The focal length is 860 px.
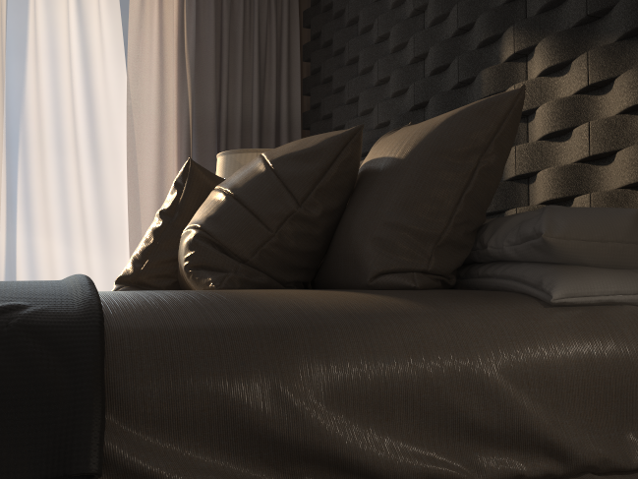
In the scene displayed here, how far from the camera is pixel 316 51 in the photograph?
190 inches

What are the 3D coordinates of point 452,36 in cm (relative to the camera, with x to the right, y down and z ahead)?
(50, -76, 322)

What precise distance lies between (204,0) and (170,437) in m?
3.99

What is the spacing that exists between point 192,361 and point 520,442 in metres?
0.57

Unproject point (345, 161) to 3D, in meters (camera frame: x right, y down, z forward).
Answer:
(0.06, -0.18, 2.05)

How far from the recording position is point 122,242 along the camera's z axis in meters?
4.68

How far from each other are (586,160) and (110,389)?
158 centimetres

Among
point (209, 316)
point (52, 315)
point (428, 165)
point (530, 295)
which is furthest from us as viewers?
point (428, 165)

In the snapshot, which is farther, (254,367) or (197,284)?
(197,284)

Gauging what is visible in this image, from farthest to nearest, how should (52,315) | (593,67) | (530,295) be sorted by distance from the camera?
(593,67) → (530,295) → (52,315)

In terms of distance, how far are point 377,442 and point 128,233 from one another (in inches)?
138

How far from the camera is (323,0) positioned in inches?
185

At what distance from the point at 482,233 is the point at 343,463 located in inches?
33.2

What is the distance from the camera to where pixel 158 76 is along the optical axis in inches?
189

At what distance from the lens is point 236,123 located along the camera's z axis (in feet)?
16.3

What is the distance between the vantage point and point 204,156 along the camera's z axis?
4.85 m

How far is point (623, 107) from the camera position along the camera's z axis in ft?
7.17

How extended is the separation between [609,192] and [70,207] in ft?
10.1

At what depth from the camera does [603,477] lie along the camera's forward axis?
57.6 inches

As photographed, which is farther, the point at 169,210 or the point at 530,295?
the point at 169,210

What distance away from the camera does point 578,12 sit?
2.40 m

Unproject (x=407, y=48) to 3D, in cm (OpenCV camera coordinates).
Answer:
(38, -81, 364)

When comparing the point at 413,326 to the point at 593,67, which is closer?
the point at 413,326
